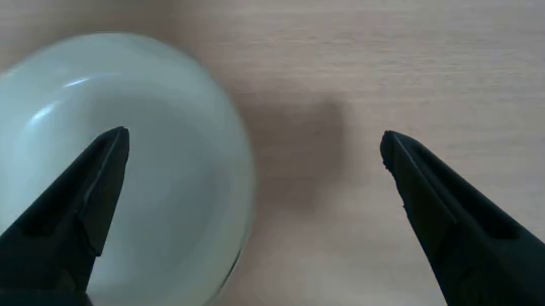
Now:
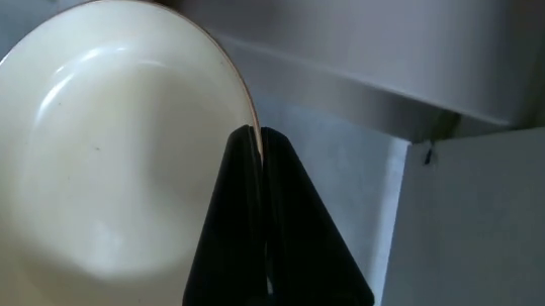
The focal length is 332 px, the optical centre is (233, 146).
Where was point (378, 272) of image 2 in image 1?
out of view
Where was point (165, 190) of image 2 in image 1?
out of view
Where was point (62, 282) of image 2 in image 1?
out of view
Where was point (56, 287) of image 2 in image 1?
out of view
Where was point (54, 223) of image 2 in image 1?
out of view
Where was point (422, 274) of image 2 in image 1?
out of view
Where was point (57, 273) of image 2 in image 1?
out of view
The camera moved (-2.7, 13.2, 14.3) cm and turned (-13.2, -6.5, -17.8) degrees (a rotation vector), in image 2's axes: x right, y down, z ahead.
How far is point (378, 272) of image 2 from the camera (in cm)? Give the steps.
Same point in image 1: out of view, so can't triangulate
Depth ~ 73.1 cm
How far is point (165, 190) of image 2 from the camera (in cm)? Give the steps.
Same point in image 1: out of view, so can't triangulate
Depth ~ 16.1 cm
